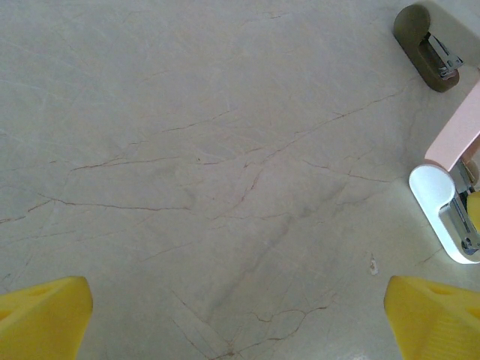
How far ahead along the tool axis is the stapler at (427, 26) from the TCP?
6.3 inches
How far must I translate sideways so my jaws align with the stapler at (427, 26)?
5.3 inches to the right
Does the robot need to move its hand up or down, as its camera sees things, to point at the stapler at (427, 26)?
up
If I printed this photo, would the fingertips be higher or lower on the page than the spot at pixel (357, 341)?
higher
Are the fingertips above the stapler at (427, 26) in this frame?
no
